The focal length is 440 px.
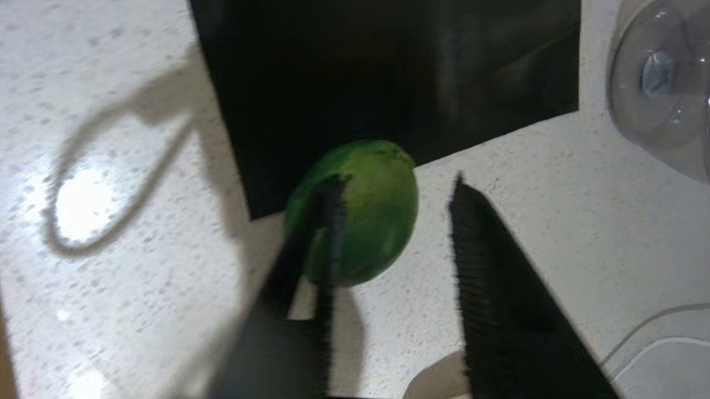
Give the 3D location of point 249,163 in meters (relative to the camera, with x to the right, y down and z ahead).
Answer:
(-0.054, -0.018, 0.223)

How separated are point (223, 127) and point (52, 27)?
77mm

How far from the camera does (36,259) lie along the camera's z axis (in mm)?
197

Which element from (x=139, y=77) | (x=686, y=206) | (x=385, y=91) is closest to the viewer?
(x=139, y=77)

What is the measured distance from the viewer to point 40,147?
0.186 metres

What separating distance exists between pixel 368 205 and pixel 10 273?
0.164m

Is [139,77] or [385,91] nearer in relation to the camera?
[139,77]

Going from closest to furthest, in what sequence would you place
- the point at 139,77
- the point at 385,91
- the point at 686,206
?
1. the point at 139,77
2. the point at 385,91
3. the point at 686,206

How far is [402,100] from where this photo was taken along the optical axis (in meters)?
0.247

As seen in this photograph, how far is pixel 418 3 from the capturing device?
234 mm

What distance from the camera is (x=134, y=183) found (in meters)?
0.205

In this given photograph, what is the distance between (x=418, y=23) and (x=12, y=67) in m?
0.187

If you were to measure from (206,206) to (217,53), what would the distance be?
7.3 cm

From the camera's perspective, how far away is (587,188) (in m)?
0.335

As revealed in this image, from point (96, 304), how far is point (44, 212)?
0.051 meters

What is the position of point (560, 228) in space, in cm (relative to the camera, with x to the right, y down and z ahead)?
(15.8, 2.3, 33.6)

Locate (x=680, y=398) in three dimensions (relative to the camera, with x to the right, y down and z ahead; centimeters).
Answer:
(36.7, 22.4, 48.0)

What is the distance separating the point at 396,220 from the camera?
0.212m

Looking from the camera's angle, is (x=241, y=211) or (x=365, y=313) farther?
(x=365, y=313)

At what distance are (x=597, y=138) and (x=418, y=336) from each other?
0.195m

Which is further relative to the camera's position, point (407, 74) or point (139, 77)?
point (407, 74)

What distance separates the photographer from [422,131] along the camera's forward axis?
25.8 centimetres

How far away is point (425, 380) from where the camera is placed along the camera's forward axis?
0.326 m
